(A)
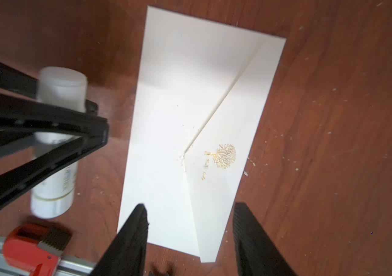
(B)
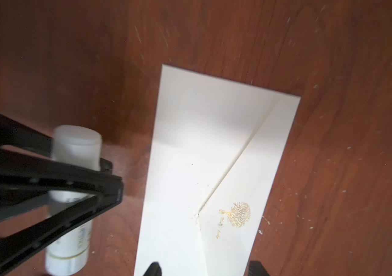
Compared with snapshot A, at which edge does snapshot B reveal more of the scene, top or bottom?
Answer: top
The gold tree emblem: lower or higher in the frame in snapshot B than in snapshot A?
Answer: lower
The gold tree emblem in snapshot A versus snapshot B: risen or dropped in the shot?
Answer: risen
